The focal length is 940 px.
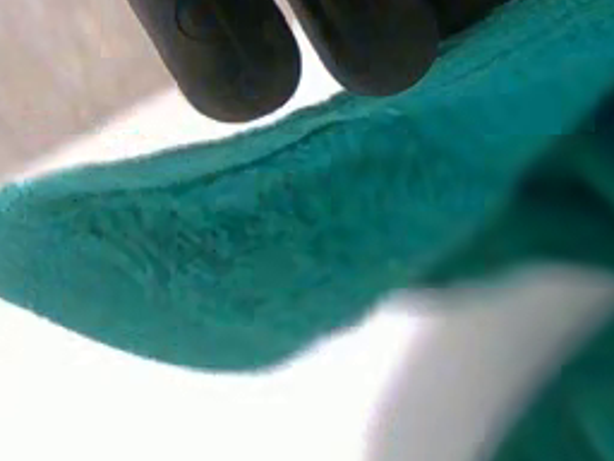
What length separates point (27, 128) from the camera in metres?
0.69

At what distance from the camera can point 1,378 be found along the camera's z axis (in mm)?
482

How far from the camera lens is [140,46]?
2.231 ft

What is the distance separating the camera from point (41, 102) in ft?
2.25

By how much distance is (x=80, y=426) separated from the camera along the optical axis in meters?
0.42

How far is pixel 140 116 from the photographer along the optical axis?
2.242ft
